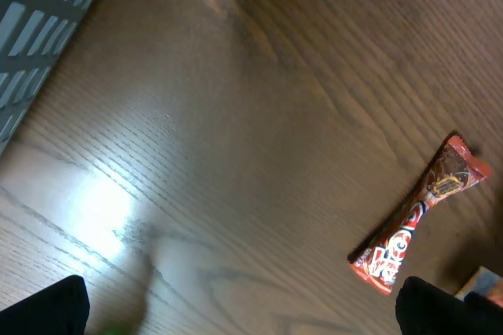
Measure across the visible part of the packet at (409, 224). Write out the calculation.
Actual size ≈ 17.2 cm
Edges: (363, 279), (470, 154)
Size in the image = √((470 - 363)² + (279 - 154)²) = 165 px
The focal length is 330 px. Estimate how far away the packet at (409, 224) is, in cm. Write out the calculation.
Distance from the camera = focal length × actual size / size in the image = 330 × 17.2 / 165 = 34.4 cm
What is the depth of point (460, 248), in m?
0.383
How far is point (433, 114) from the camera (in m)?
0.327
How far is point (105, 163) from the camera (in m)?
0.299
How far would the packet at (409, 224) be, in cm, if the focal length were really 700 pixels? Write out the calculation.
Distance from the camera = focal length × actual size / size in the image = 700 × 17.2 / 165 = 73.0 cm
